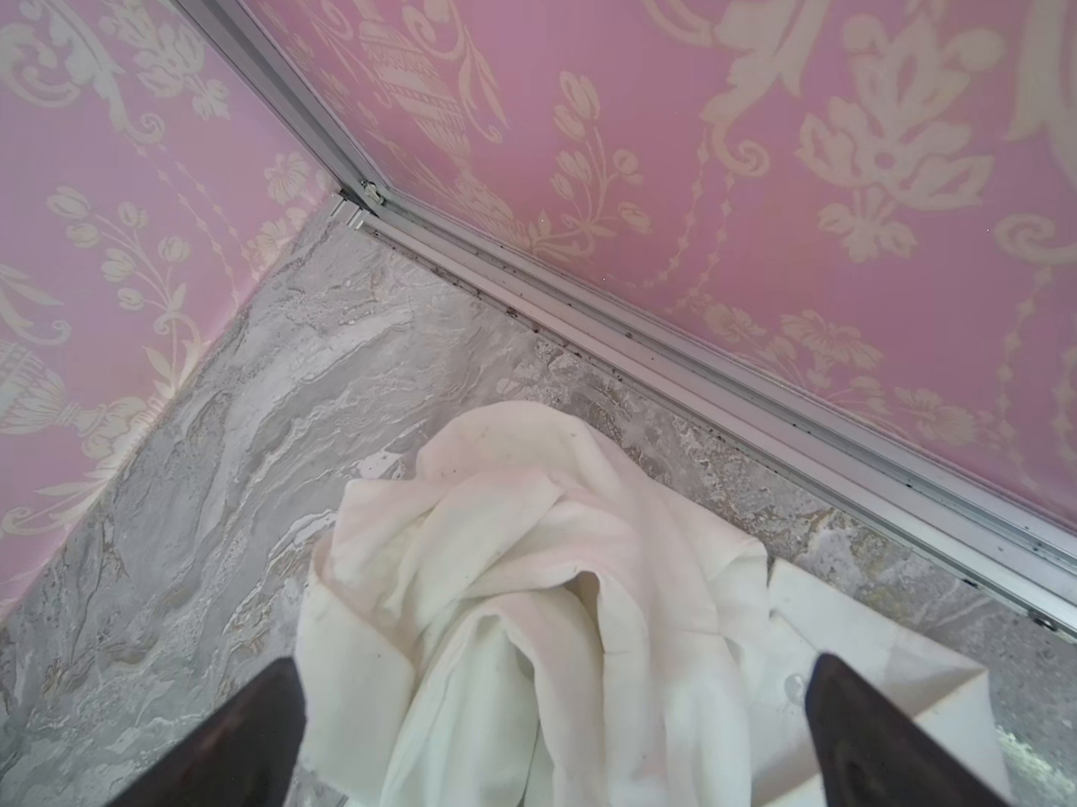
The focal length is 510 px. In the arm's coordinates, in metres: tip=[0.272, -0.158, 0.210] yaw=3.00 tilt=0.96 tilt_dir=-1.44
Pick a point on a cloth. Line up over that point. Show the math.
Cloth: at (554, 659)
Where the gripper would land: (637, 669)
Offset right in the picture ~ -0.022 m
Offset up in the picture ~ 0.003 m
Picture right, in the arm's axes = (cos(yaw), sin(yaw)) = (cos(3.00), sin(3.00)) = (-0.990, 0.141)
Picture up, in the arm's axes = (-sin(yaw), cos(yaw)) = (-0.141, -0.990)
Move = offset right * picture right + offset up * picture up = -0.022 * (-0.990, 0.141) + 0.003 * (-0.141, -0.990) = (0.021, -0.006) m
Target = tip + move = (0.272, -0.158) + (0.021, -0.006) = (0.293, -0.164) m
Length of the move = sqrt(0.021**2 + (-0.006)**2) = 0.022 m
Lined up already (within 0.02 m)? 0.022 >= 0.02, so no
